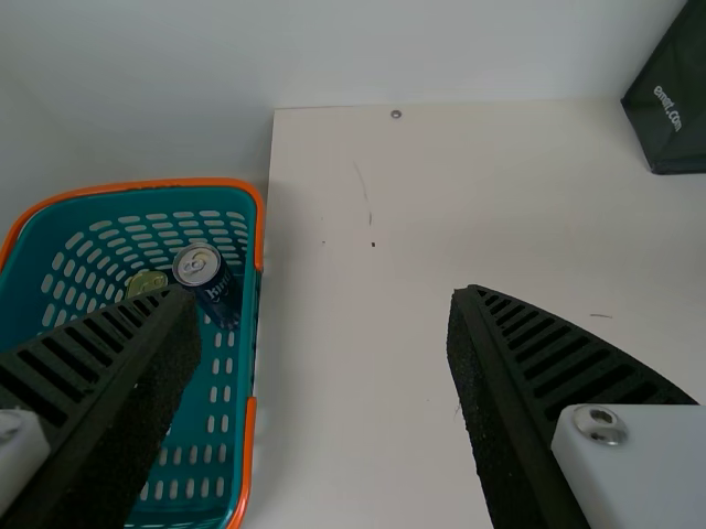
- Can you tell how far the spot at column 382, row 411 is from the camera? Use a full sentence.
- The distance between the lens and the spot at column 382, row 411 is 0.420 m.
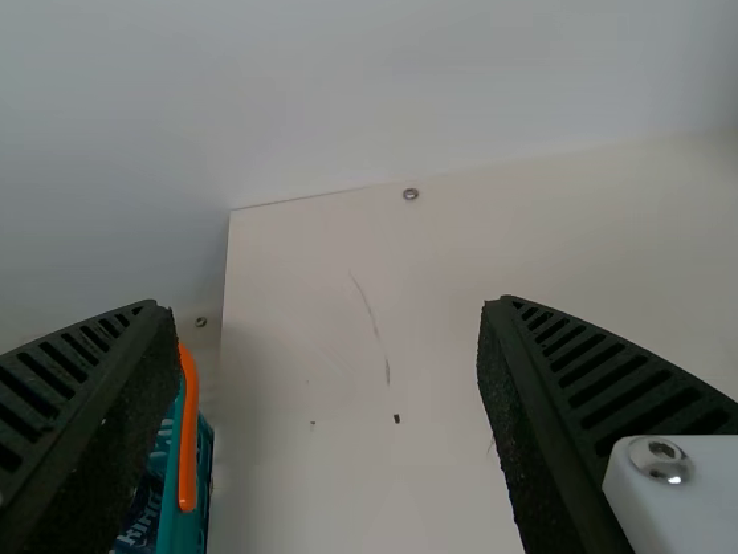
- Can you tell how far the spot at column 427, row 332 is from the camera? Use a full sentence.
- The distance between the lens and the spot at column 427, row 332 is 0.390 m.
